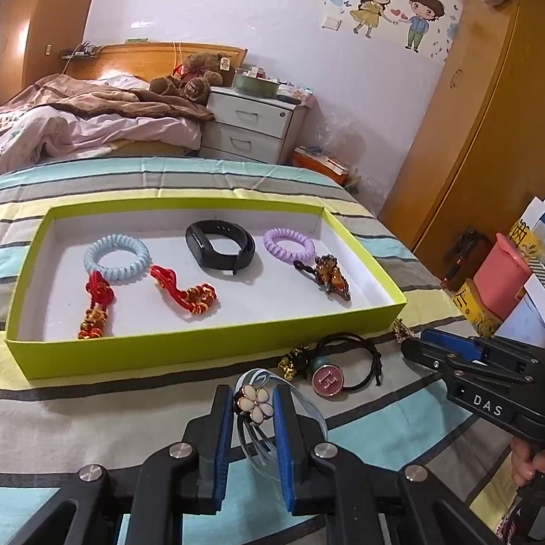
Between the tray at column 267, row 306 and the round pink charm at column 329, row 378, the lens is nearest to the round pink charm.
Width-wise, the round pink charm at column 329, row 378 comes in at 0.021 m.
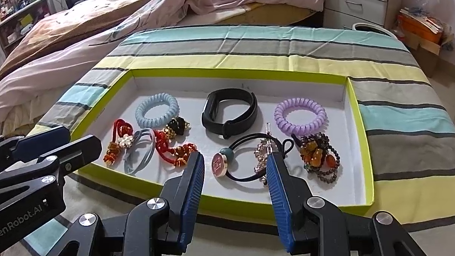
Width-wise, the black wristband at column 232, row 128 comes in at 0.052 m.
